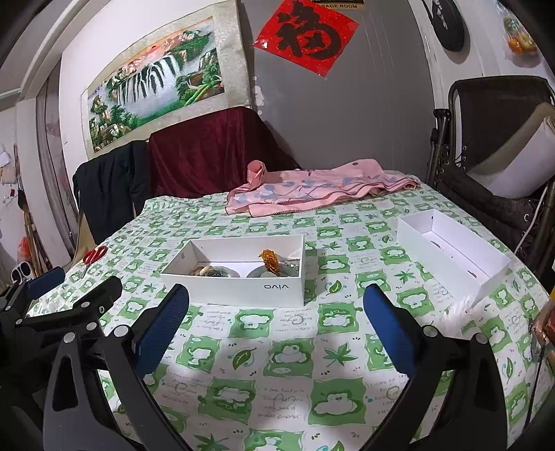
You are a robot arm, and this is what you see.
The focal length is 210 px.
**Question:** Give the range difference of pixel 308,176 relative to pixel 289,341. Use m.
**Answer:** 0.581 m.

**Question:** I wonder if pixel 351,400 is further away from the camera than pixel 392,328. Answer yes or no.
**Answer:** Yes.

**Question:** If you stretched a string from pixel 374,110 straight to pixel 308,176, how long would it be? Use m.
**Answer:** 0.394 m.

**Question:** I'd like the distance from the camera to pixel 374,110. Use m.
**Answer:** 0.694 m.

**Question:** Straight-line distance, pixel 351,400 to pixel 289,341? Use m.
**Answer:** 0.088 m.

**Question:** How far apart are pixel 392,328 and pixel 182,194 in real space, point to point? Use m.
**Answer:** 0.799 m.

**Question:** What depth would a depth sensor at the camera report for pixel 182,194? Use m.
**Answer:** 0.742 m.

